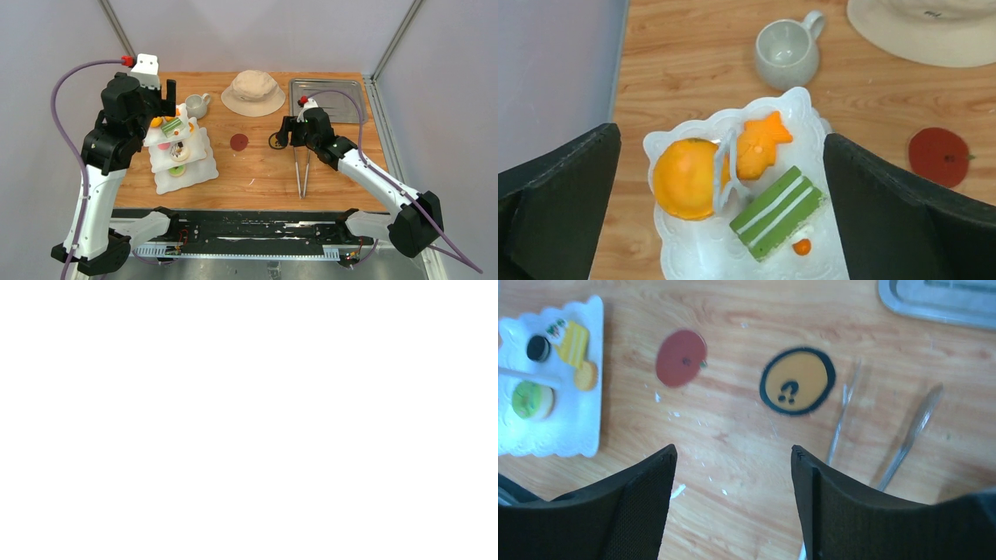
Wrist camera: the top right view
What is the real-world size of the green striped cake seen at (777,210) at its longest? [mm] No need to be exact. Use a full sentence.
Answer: The estimated length of the green striped cake seen at (777,210) is 63 millimetres.
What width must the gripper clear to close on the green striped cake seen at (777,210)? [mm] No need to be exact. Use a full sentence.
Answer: From the image, the width of the green striped cake seen at (777,210) is estimated at 32 millimetres.
